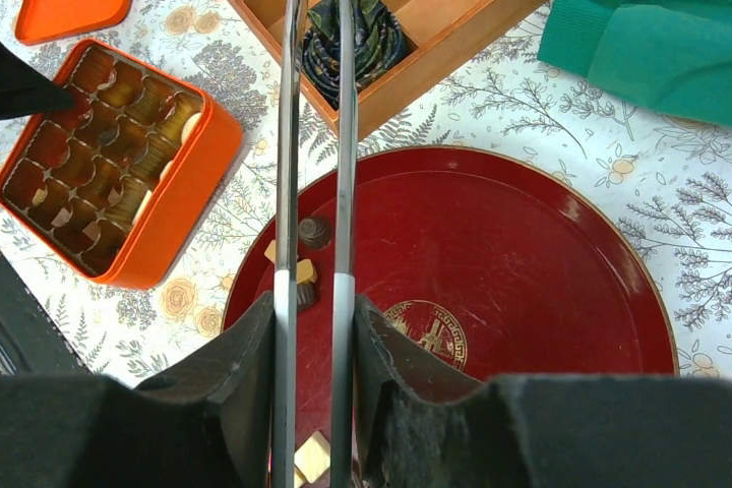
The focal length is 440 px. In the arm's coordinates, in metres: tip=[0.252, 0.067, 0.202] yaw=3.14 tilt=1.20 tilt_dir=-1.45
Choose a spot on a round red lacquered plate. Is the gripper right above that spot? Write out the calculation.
Round red lacquered plate: pixel (500, 269)
Spot straight below the gripper: (314, 303)
Gap right in the picture ≈ 0.076 m
Gap up in the picture ≈ 0.054 m
Picture right, in the arm's axes = (cos(yaw), sin(yaw)) = (cos(3.14), sin(3.14)) = (-1.000, 0.002)
Picture up, in the arm's axes = (-sin(yaw), cos(yaw)) = (-0.002, -1.000)
Move = gap right * picture right + gap up * picture up = 0.076 * (-1.000, 0.002) + 0.054 * (-0.002, -1.000) = (-0.076, -0.054) m
New position = tip + move = (0.252, 0.067) + (-0.076, -0.054) = (0.176, 0.013) m
Length of the move = sqrt((-0.076)^2 + (-0.054)^2) = 0.093 m
Lined up (within 0.02 m)? 0.093 >= 0.02, so no
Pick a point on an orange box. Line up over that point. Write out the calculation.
Orange box: pixel (108, 182)
Spot straight below the gripper: (314, 303)
Gap right in the picture ≈ -0.265 m
Gap up in the picture ≈ 0.164 m
Picture right, in the arm's axes = (cos(yaw), sin(yaw)) = (cos(3.14), sin(3.14)) = (-1.000, 0.002)
Picture up, in the arm's axes = (-sin(yaw), cos(yaw)) = (-0.002, -1.000)
Move = gap right * picture right + gap up * picture up = -0.265 * (-1.000, 0.002) + 0.164 * (-0.002, -1.000) = (0.265, -0.165) m
New position = tip + move = (0.252, 0.067) + (0.265, -0.165) = (0.517, -0.098) m
Length of the move = sqrt(0.265^2 + (-0.165)^2) = 0.312 m
Lined up before the move (within 0.02 m)? 0.312 >= 0.02, so no
